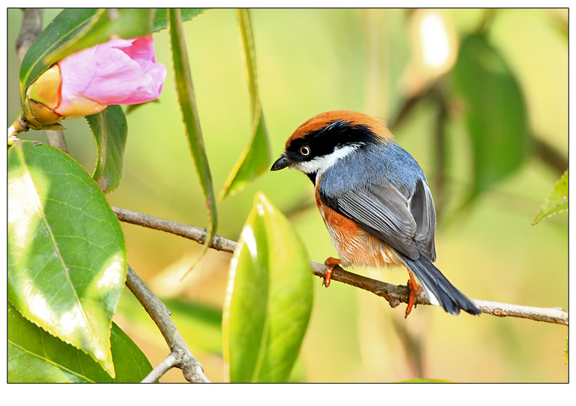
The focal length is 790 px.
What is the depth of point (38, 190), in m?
0.316
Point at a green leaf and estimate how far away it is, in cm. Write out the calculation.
Pixel: (192, 120)
Edges: (172, 8), (201, 256)
Size in pixels = √((201 - 172)² + (256 - 8)²) = 250 px
Actual size ≈ 8.4 cm
Distance from the camera = focal length · actual size / size in pixels = 790 · 8.4 / 250 = 26.5 cm
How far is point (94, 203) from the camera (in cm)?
31.5
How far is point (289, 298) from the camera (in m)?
0.269
